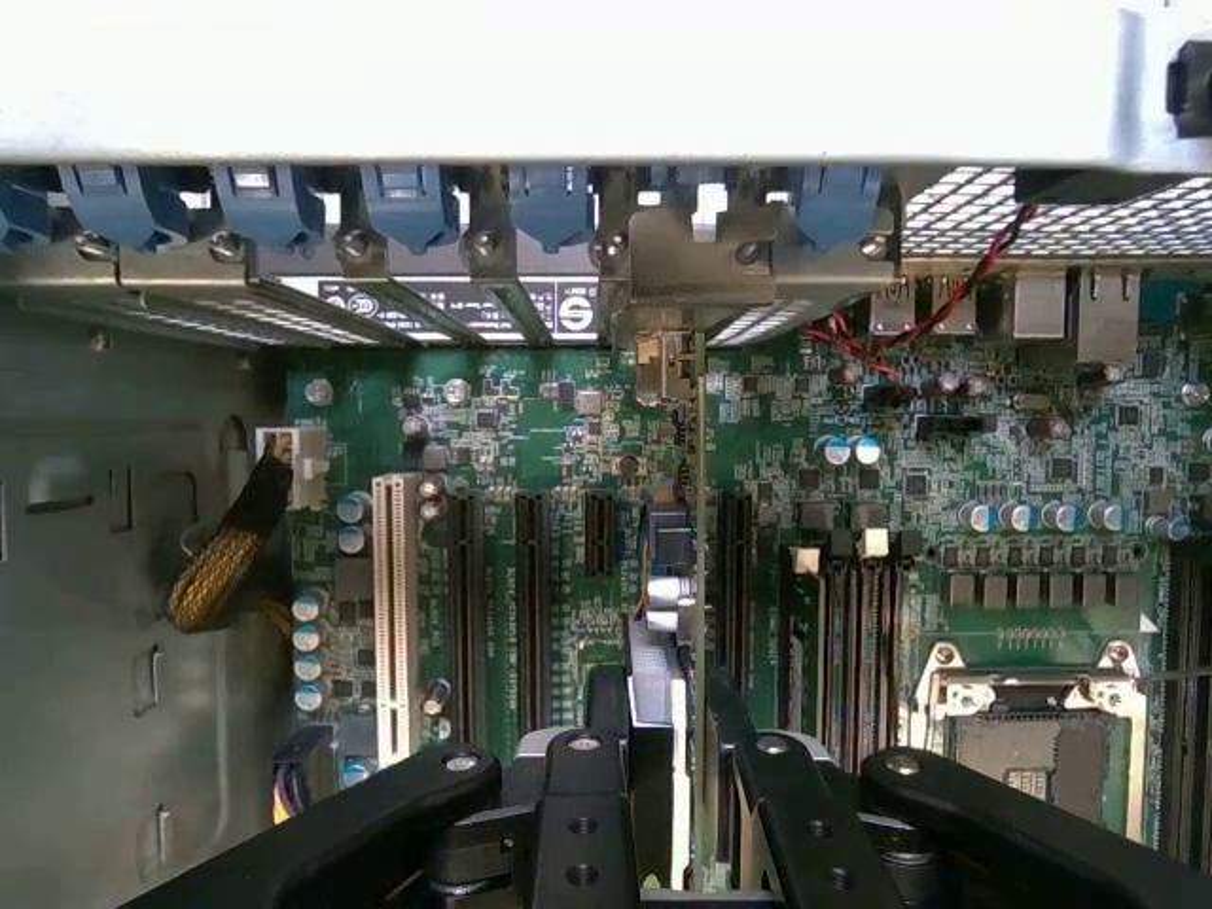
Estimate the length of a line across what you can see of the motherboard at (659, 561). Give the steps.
Real size: about 27.6 cm
Edges: (294, 561), (1180, 561)
Apparent size = 1180 - 294 = 886 px
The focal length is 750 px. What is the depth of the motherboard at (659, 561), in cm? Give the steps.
Distance = focal length * real size / apparent size = 750 * 27.6 / 886 = 23.4 cm
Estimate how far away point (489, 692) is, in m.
0.23
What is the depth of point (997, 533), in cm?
23.0
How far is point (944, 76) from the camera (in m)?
0.07
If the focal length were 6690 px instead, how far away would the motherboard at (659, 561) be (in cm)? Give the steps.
Distance = focal length * real size / apparent size = 6690 * 27.6 / 886 = 208.4 cm
